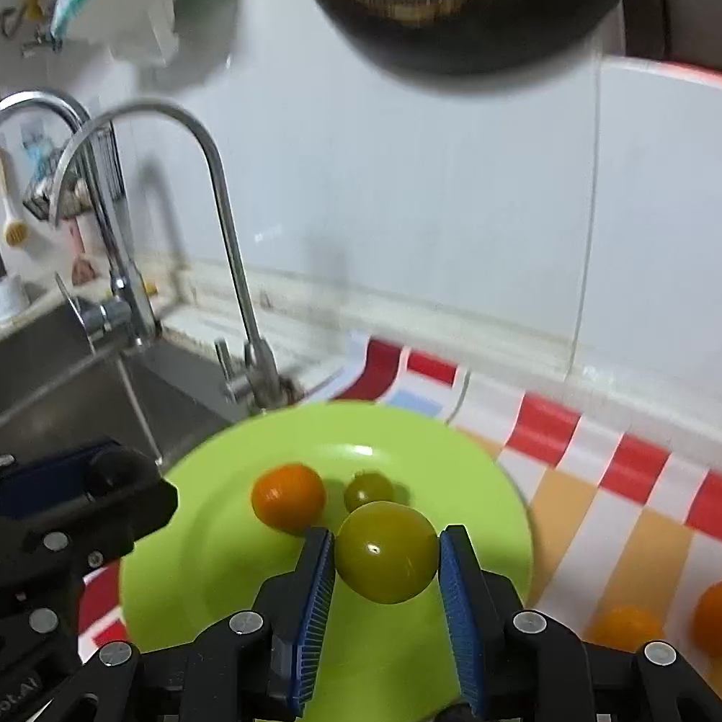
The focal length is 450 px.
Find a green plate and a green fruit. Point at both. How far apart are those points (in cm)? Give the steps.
Green plate: at (385, 661), depth: about 17.6 cm
Green fruit: at (385, 543), depth: about 11.0 cm
Offset across the image: about 7.4 cm
Depth offset = 17.6 - 11.0 = 6.6 cm
Total distance = sqrt(offset across the image^2 + depth offset^2) = sqrt(7.4^2 + 6.6^2) = 9.9 cm
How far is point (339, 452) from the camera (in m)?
0.284
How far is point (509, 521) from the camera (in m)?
0.220
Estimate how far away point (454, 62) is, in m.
0.193
